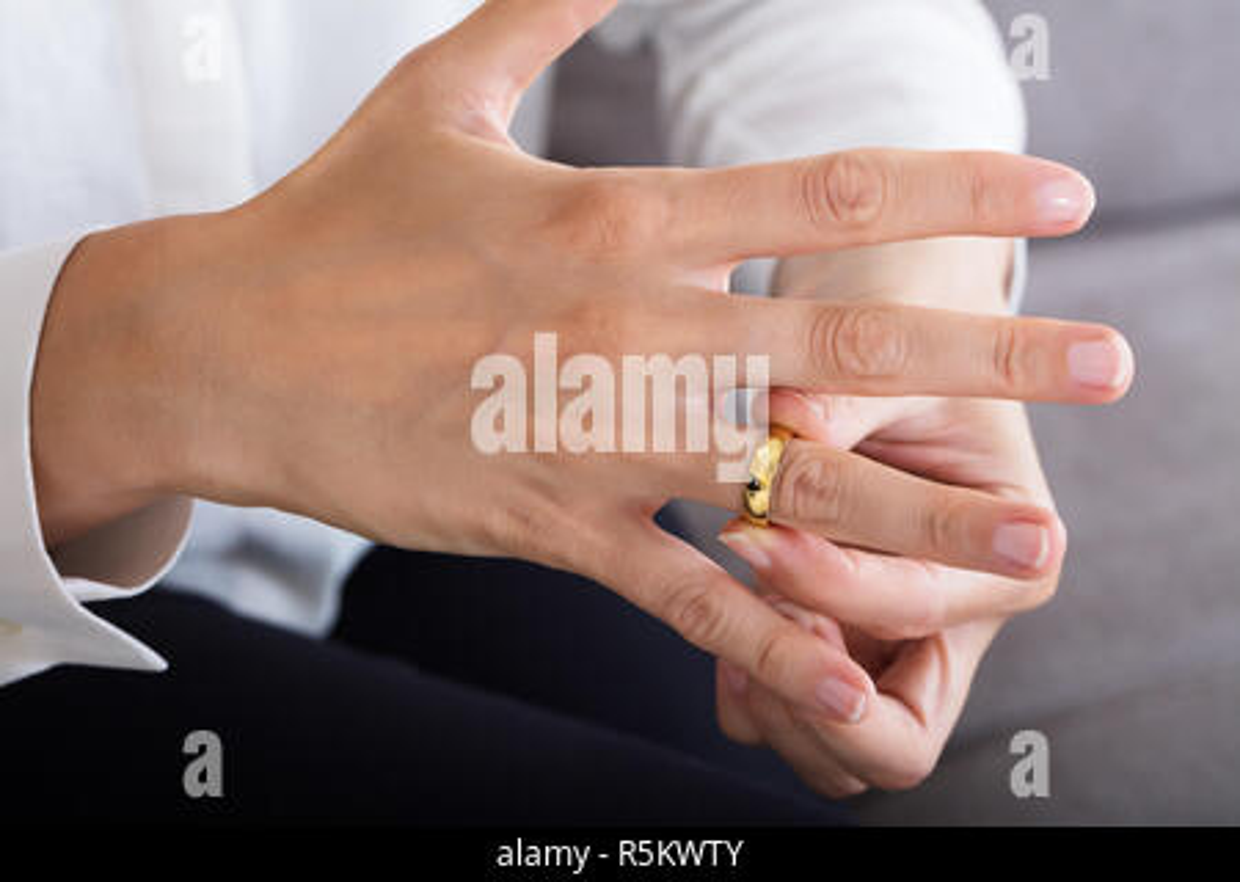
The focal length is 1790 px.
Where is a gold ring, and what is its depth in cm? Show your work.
Location: (764, 478)
Edges: (753, 525), (778, 425)
Size in the image = √((778 - 753)² + (525 - 425)²) = 103 px
Real size ≈ 2.0 cm
Distance from the camera = focal length · real size / size in the image = 1790 · 2.0 / 103 = 34.8 cm
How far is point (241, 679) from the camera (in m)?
0.416
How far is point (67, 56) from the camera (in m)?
0.405
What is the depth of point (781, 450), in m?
0.351
